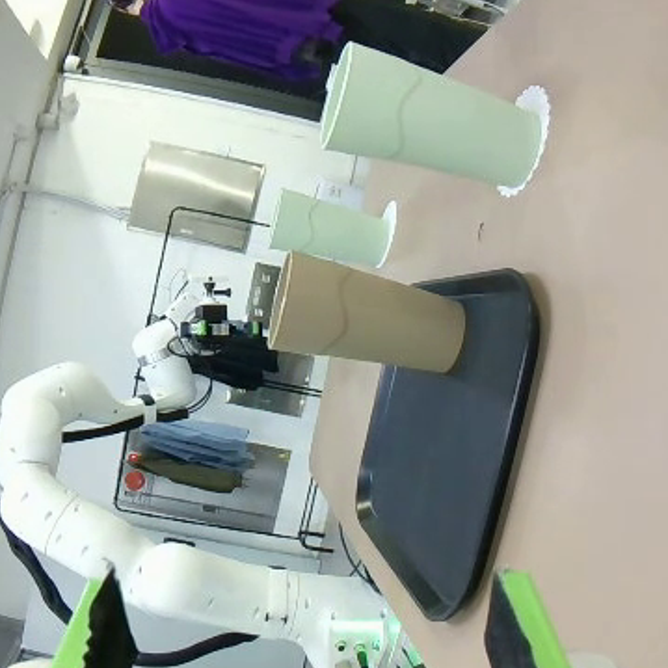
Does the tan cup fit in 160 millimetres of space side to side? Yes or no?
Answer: yes
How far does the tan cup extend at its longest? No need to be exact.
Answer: approx. 162 millimetres
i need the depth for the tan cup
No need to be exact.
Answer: approx. 532 millimetres
